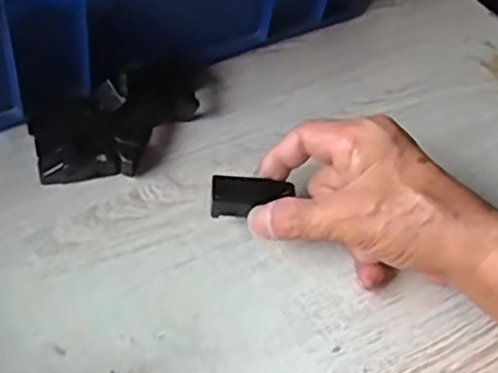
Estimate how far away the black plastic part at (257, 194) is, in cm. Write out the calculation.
Edges: (211, 193), (295, 193)
Real span: about 5.1 cm
Span in the image = 295 - 211 = 84 px
Focal length: about 690 px
Depth = focal length * real span / span in the image = 690 * 5.1 / 84 = 41.9 cm
